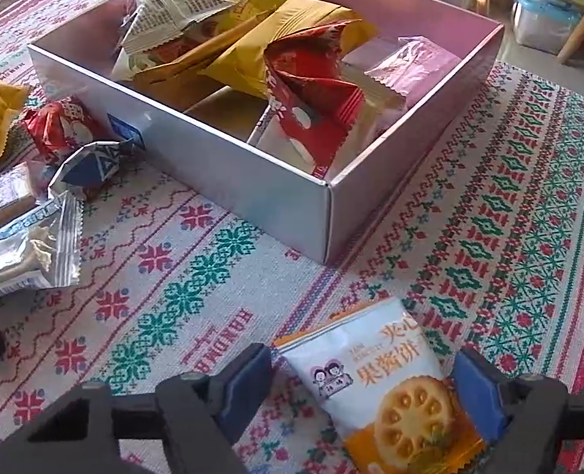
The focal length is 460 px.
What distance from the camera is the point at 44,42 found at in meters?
0.26

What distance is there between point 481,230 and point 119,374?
0.557 feet

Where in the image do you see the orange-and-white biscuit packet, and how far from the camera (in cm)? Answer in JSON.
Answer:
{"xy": [397, 392], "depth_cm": 14.0}

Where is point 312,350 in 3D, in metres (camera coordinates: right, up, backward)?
(0.007, -0.039, -0.153)

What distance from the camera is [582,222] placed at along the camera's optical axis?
20.1cm

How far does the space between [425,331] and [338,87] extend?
0.10m

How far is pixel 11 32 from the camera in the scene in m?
0.37

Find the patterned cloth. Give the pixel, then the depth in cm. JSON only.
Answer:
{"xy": [581, 264], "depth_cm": 18.5}

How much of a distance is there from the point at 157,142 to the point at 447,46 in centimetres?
19.9

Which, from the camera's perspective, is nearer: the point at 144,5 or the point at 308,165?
the point at 308,165

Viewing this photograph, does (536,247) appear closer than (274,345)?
No

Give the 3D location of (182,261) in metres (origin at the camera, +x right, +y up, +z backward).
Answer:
(-0.047, -0.010, -0.192)

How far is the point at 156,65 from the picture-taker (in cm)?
23.6

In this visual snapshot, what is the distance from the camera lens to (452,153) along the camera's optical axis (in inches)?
9.18

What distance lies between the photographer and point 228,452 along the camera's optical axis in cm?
6.6

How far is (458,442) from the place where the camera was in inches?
5.17

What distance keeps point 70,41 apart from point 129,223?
0.567 ft

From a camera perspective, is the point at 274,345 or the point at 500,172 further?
the point at 500,172

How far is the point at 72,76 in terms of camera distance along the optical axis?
0.23m
